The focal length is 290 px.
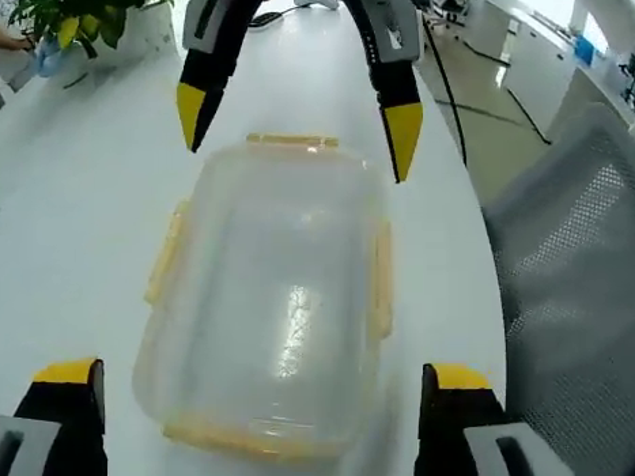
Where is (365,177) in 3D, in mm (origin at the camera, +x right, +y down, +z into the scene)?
(46, -56, 265)

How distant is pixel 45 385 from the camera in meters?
0.049

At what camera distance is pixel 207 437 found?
145mm

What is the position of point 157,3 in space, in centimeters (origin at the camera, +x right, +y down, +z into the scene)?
(-28.6, -46.3, 35.3)

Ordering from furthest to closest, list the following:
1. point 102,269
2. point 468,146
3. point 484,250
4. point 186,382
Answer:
point 468,146
point 484,250
point 102,269
point 186,382

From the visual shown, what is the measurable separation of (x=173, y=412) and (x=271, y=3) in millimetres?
947

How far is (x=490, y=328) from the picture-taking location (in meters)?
0.195

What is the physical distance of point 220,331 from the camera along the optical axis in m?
0.185

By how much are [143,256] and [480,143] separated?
1.966 meters

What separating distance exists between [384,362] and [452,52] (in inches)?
134.17

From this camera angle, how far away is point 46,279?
0.186 meters

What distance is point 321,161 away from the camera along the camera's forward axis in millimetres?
273

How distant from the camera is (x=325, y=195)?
9.87 inches

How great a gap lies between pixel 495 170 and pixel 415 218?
1656 mm

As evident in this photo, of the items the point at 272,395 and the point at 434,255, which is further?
the point at 434,255

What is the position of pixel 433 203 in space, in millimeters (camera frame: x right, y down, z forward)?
(109, -31, 254)

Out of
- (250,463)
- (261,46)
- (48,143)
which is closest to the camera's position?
(250,463)

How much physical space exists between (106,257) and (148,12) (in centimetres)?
49.3

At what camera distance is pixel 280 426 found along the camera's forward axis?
155 millimetres

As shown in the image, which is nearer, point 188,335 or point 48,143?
point 188,335

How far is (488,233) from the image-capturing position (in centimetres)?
25.8

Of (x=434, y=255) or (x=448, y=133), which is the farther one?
(x=448, y=133)

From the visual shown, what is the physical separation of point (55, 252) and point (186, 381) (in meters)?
0.200
